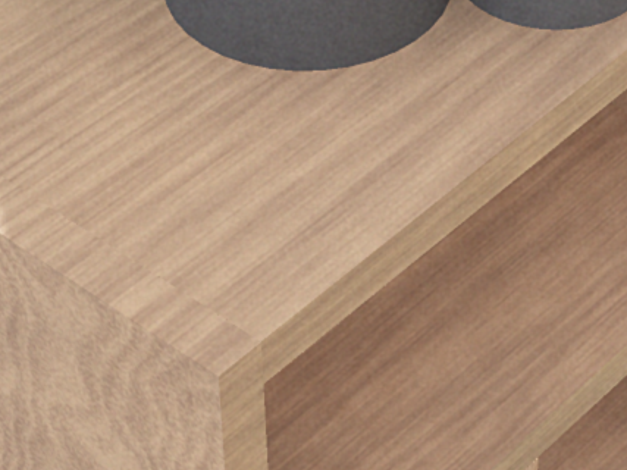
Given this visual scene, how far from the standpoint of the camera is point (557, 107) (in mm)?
677

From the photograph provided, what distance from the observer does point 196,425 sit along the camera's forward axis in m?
0.62

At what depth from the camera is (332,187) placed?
653 mm

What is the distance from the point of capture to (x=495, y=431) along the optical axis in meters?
0.77

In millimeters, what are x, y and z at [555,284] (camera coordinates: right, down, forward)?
(83, 17, 816)

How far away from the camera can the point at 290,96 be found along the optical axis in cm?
68.2

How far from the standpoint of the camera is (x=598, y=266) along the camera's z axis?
82.2cm

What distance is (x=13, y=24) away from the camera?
0.71 metres

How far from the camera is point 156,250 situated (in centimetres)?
63.7

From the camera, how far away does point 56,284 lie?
0.64 metres
